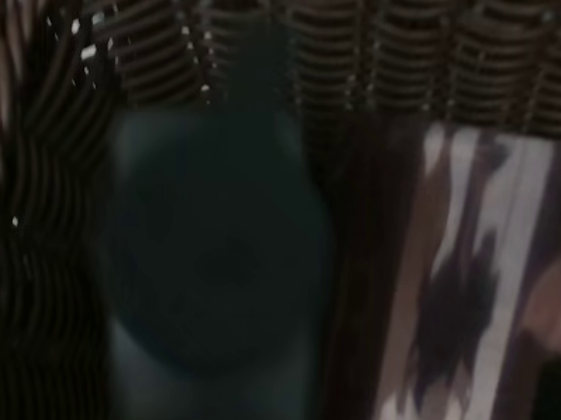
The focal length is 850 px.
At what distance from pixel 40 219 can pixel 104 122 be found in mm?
40

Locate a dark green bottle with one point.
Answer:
(211,308)

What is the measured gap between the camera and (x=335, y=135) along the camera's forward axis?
0.26 metres

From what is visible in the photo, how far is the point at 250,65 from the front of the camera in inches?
9.62

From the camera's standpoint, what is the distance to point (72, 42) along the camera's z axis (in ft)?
0.69

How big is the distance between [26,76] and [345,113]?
10.4cm

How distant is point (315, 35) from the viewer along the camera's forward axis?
0.23 meters

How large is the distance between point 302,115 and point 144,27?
6.2 cm

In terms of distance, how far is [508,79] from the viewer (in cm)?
24.5

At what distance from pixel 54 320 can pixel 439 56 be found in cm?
12.6

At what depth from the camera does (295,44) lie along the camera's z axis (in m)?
0.24

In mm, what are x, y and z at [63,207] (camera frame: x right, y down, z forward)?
(-57, -1, 222)

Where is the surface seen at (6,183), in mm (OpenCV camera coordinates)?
(-62, -6, 191)

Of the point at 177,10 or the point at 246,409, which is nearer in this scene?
the point at 246,409

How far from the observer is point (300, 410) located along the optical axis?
178 mm

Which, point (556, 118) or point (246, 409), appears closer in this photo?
point (246, 409)

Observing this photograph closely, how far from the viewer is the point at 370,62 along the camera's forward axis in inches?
9.58

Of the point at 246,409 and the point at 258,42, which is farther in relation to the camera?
the point at 258,42
